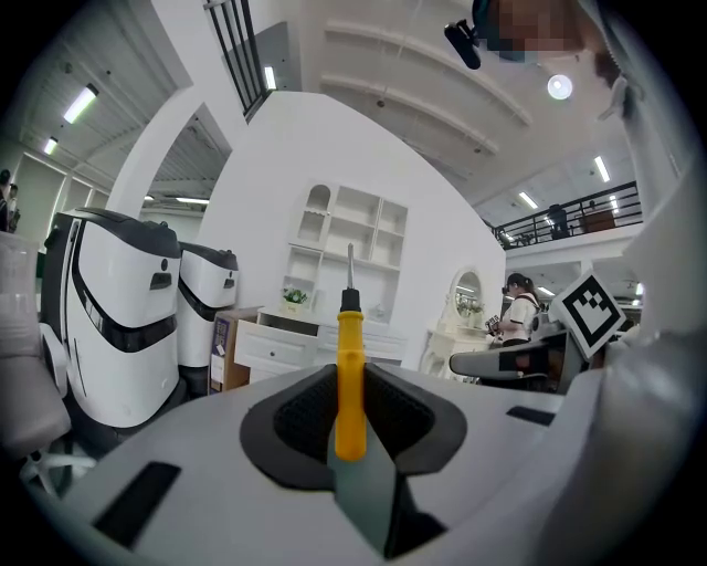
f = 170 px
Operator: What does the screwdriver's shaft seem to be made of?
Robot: It seems to be made of metal.
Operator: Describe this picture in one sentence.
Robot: A fisheye view from a gripper shows a yellow-handled screwdriver held upright in a bright white room with white shelves and drawers, large black-and-white machines on the left, and a person in the background on the right.
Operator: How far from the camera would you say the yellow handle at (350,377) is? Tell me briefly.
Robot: The yellow handle at (350,377) sits 10 centimetres from the camera.
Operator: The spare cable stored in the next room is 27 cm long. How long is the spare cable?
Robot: 27 cm
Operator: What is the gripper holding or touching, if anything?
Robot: It is holding a screwdriver by its handle.
